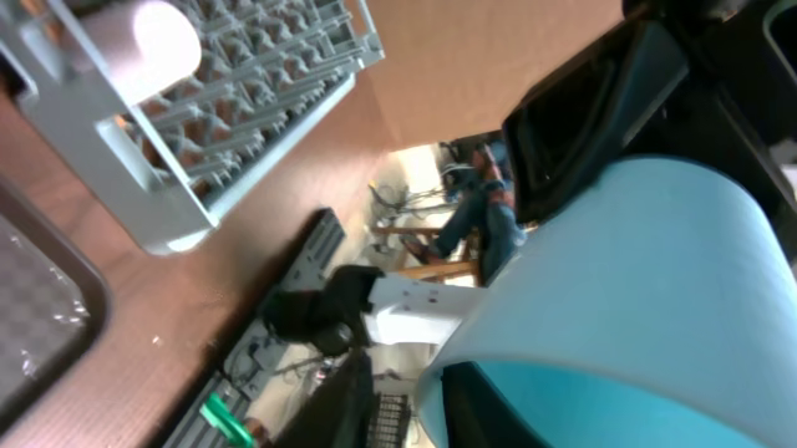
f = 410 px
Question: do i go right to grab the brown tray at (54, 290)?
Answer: No

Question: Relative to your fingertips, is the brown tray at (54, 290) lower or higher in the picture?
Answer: Higher

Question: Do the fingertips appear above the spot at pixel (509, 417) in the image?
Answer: Yes

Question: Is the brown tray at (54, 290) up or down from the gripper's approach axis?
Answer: Down

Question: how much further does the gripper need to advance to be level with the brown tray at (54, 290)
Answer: 189 mm

